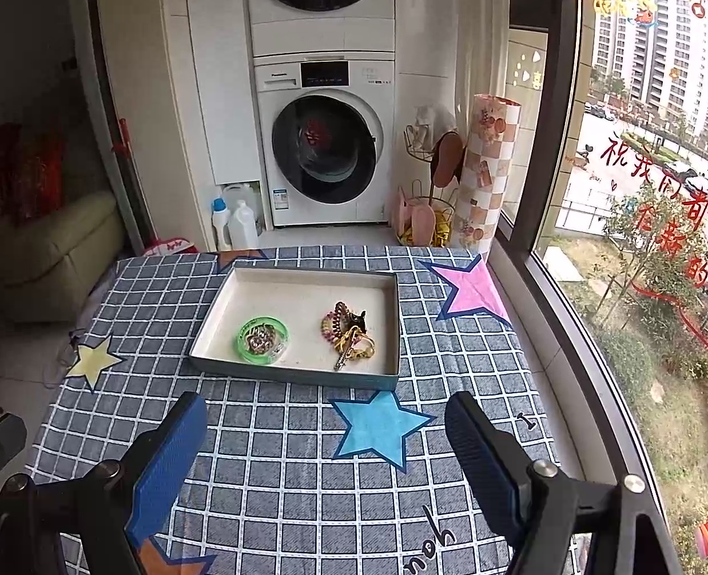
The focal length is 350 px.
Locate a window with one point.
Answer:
[677, 200]

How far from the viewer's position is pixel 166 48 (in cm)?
88.0

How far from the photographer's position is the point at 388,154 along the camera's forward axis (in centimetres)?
153.2

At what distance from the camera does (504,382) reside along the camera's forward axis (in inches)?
18.15

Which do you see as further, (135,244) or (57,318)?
(135,244)

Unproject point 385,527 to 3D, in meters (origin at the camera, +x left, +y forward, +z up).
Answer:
(-0.039, 0.315, -0.257)

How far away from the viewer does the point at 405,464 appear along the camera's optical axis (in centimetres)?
37.4

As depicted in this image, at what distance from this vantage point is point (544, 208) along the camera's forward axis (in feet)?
3.96

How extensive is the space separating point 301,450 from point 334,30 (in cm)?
144.5

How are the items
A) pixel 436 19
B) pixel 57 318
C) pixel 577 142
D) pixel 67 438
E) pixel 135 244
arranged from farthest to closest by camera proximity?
pixel 135 244 > pixel 436 19 > pixel 57 318 > pixel 577 142 > pixel 67 438

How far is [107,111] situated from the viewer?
0.98 m

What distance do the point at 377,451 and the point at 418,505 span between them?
85 mm

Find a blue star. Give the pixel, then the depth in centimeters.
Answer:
(377, 428), 41.1 centimeters

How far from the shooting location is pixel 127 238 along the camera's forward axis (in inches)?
56.12

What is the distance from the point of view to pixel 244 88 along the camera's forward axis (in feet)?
4.23

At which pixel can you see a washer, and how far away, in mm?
[326,143], 1371 mm

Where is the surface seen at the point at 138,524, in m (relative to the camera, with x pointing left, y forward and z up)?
(0.048, 0.055, -0.054)

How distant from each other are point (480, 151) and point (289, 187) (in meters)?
0.90

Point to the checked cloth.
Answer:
[311, 514]

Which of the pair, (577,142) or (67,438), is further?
(577,142)

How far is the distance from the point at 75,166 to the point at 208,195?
0.71 metres
